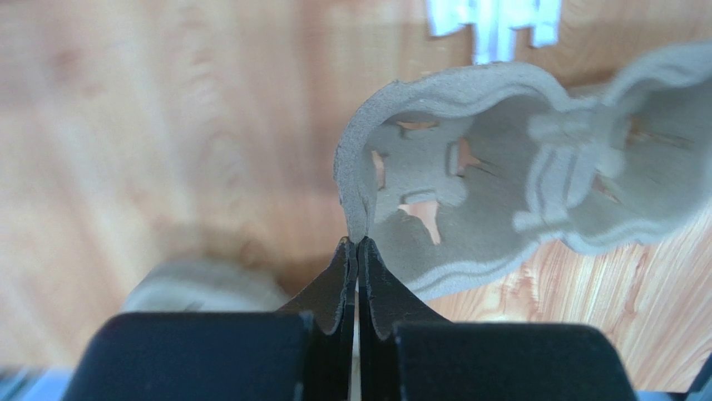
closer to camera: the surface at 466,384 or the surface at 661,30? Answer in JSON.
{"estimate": "surface at 466,384"}
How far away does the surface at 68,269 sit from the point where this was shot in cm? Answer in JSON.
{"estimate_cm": 31.6}
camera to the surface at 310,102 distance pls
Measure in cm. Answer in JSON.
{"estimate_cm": 23.0}
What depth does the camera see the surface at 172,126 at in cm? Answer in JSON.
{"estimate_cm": 24.5}
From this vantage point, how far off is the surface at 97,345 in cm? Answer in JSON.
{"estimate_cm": 3.2}
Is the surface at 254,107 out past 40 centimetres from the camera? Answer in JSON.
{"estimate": false}
